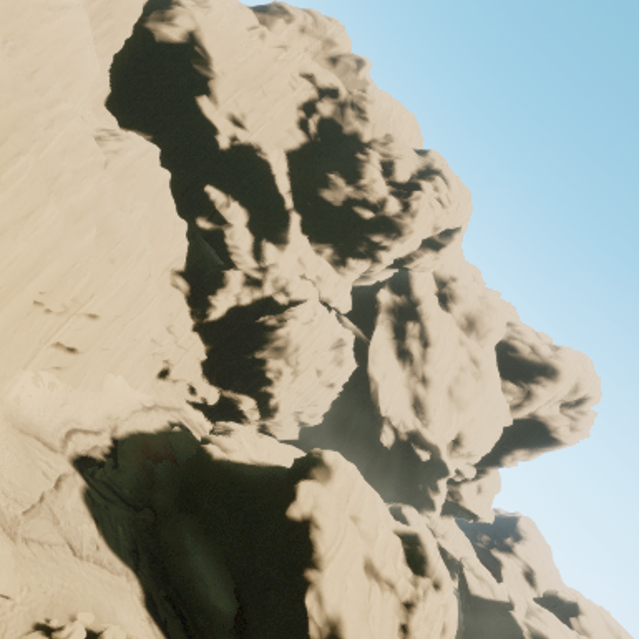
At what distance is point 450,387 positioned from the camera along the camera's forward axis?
74.6 meters

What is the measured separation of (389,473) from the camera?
67.0 m

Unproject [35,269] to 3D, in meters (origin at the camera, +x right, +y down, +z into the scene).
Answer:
(-14.06, -2.43, 25.27)

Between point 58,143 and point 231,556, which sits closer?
point 58,143

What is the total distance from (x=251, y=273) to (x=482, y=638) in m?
48.9

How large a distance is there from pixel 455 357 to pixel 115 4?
58387 mm

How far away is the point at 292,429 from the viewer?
62384 mm

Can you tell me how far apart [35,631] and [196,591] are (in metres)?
10.2

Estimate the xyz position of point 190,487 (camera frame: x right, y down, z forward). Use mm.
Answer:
(-8466, 10933, 33245)

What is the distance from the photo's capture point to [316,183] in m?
56.4

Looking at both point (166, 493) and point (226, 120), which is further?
point (226, 120)

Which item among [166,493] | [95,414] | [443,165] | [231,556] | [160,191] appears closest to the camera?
[231,556]

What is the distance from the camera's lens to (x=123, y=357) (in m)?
40.3

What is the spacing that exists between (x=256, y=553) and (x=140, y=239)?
865 inches

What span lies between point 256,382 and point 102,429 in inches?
882

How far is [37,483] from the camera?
80.1 ft

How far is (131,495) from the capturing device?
30.6 metres

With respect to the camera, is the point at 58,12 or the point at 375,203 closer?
the point at 58,12

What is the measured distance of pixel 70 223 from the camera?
1090 inches

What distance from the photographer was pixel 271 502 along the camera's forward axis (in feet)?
103

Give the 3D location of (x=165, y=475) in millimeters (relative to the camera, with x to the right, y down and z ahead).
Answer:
(-10335, 10432, 33986)

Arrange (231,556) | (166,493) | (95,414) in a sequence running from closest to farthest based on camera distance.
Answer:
(231,556) → (166,493) → (95,414)

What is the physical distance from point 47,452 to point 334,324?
35014 mm
